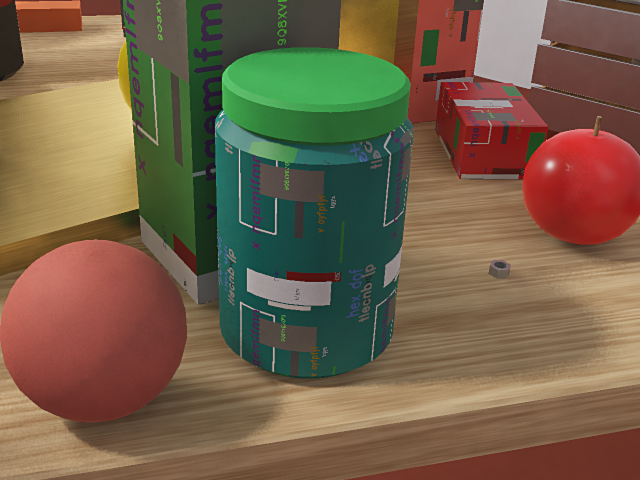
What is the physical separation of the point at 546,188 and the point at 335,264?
0.164m

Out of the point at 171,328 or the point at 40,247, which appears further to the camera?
the point at 40,247

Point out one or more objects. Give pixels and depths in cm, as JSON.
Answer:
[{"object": "jar", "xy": [311, 207], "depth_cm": 28.9}, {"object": "ball", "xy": [93, 331], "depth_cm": 27.0}]

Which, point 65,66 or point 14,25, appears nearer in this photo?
point 14,25

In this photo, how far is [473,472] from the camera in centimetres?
127.9

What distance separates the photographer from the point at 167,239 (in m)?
0.390

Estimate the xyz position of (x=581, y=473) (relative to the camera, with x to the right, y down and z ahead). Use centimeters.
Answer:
(41.3, 36.8, 128.6)

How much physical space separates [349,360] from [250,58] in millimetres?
126

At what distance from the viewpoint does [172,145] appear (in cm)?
35.5

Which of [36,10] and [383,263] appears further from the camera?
[36,10]

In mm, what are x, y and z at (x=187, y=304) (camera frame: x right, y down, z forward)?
(-61, 30, 378)

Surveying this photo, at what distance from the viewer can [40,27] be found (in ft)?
2.457

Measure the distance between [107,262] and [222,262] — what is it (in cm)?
5.6

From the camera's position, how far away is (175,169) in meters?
0.359

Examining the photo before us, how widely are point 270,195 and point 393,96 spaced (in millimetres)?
56

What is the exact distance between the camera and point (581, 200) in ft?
1.340

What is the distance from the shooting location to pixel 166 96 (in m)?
0.348

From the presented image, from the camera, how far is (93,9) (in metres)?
3.614
